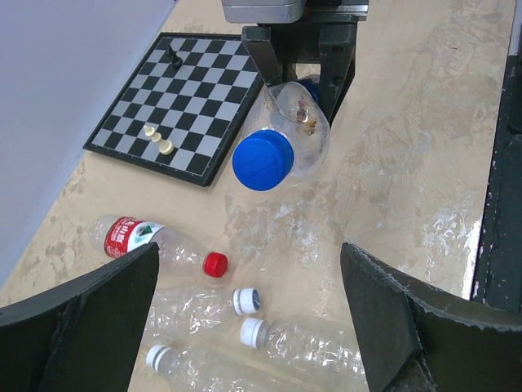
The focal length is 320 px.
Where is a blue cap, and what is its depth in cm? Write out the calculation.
Pixel: (263, 157)
Edge pixels: (241, 181), (285, 138)
Span in pixels = √((285 - 241)² + (181 - 138)²) = 62 px
Actual span ≈ 3.4 cm
Depth = focal length · actual span / span in pixels = 320 · 3.4 / 62 = 17.5 cm
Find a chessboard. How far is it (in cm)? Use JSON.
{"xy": [196, 102], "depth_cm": 57.3}
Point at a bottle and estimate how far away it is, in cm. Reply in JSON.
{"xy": [115, 236], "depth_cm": 45.1}
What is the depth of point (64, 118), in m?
0.634
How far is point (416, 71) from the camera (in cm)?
48.0
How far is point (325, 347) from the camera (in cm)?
33.4
